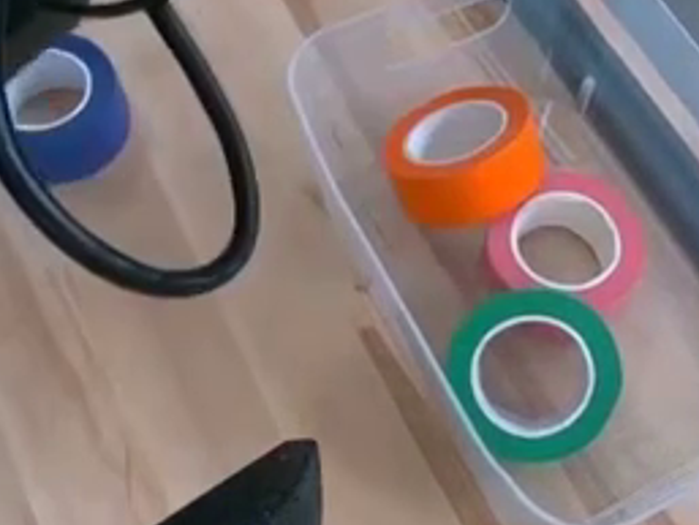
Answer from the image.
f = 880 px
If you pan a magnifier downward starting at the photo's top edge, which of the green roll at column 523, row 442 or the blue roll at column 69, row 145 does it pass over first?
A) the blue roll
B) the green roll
A) the blue roll
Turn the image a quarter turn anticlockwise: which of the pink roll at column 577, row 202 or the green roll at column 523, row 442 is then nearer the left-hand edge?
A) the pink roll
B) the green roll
A) the pink roll
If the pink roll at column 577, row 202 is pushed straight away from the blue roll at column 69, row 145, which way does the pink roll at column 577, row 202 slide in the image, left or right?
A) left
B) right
B) right
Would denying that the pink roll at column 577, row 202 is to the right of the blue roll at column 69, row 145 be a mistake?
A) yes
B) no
A) yes
